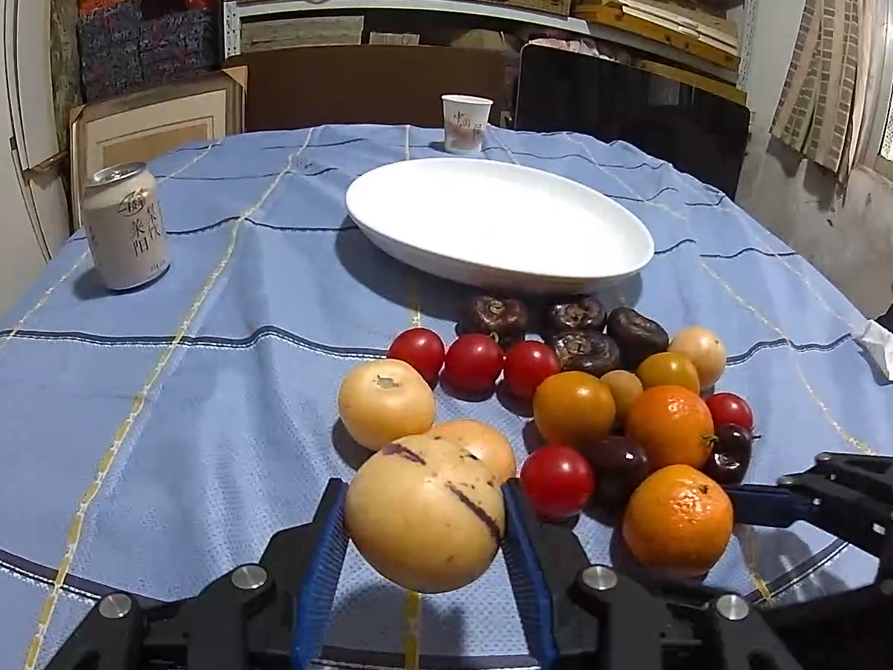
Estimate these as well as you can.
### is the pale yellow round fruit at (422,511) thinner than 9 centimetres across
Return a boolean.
true

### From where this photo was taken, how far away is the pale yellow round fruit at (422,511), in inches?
3.9

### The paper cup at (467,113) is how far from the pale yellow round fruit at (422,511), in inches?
23.9

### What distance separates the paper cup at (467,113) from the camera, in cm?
55.4

